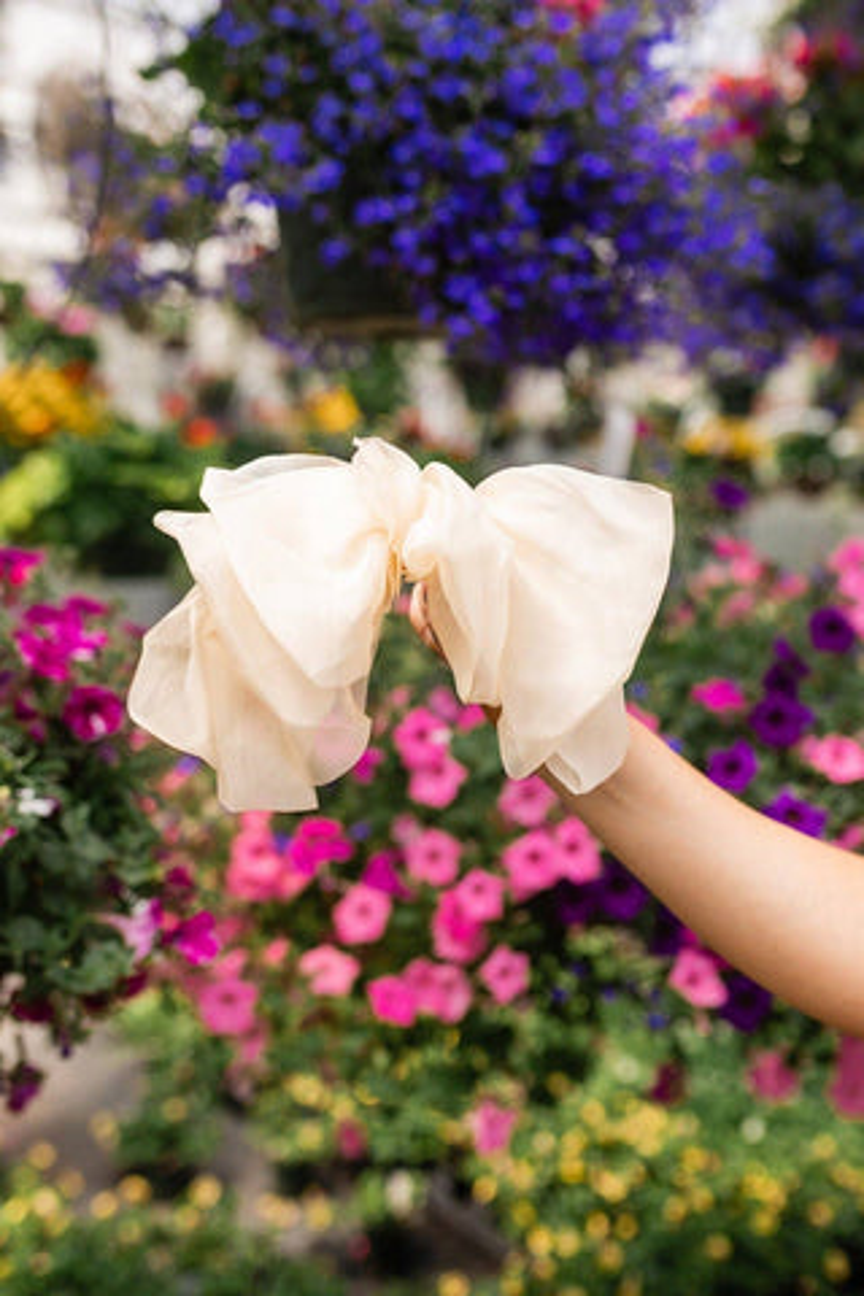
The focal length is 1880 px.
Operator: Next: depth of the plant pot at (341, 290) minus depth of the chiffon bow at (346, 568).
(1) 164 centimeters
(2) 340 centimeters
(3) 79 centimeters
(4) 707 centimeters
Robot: (3) 79 centimeters
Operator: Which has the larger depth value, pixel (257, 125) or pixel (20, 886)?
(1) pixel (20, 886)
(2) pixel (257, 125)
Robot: (2) pixel (257, 125)
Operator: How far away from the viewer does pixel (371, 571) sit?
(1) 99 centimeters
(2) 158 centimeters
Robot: (1) 99 centimeters
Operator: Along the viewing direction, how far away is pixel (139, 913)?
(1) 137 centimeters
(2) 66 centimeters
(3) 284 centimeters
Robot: (1) 137 centimeters
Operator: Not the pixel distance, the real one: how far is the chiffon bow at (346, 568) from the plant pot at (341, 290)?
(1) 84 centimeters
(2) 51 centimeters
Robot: (1) 84 centimeters
